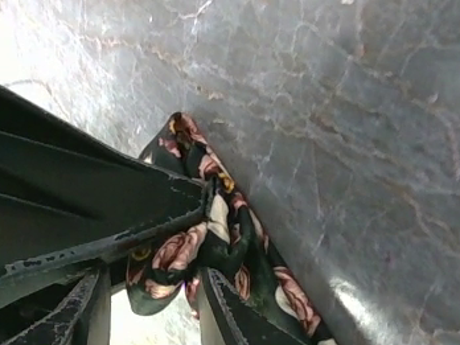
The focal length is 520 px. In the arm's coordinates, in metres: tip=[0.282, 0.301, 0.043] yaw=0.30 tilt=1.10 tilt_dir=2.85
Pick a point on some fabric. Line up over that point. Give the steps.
Fabric: pixel (231, 242)
Where the gripper would land: (155, 279)
Offset right in the image ≈ 0.007 m
Offset up in the image ≈ 0.008 m
Image right, in the arm's axes = (cos(yaw), sin(yaw)) = (cos(0.30), sin(0.30)) = (0.955, 0.296)
Image up, in the arm's axes = (-sin(yaw), cos(yaw)) = (-0.296, 0.955)
Move = offset right × image right + offset up × image up = 0.007 × (0.955, 0.296) + 0.008 × (-0.296, 0.955) = (0.004, 0.010) m
Goal = tip + move = (0.282, 0.301) + (0.004, 0.010) = (0.286, 0.311) m
Distance to move = √(0.004² + 0.010²) = 0.011 m
Lined up before moving (within 0.02 m)? 0.011 < 0.02, so yes
